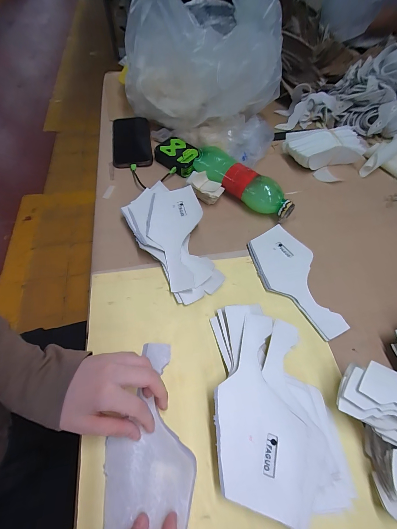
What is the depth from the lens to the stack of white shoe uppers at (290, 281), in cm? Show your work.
Edge pixels: (271, 228), (328, 341)
Physical size parallel to the image plane ≈ 19.8 cm
Size in pixels = √((328 − 271)² + (341 − 228)²) = 127 px
Focal length ≈ 240 px
Distance from the camera = focal length × physical size ÷ size in pixels = 240 × 19.8 ÷ 127 = 37.4 cm
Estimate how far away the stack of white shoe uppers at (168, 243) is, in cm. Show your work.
Edge pixels: (156, 182), (213, 293)
Physical size parallel to the image plane ≈ 20.5 cm
Size in pixels = √((213 − 156)² + (293 − 182)²) = 125 px
Distance from the camera = focal length × physical size ÷ size in pixels = 240 × 20.5 ÷ 125 = 39.4 cm
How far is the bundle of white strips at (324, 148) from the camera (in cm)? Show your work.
Edge pixels: (284, 153), (364, 141)
Physical size parallel to the image plane ≈ 17.4 cm
Size in pixels = √((364 − 284)² + (153 − 141)²) = 81 px
Distance from the camera = focal length × physical size ÷ size in pixels = 240 × 17.4 ÷ 81 = 51.6 cm
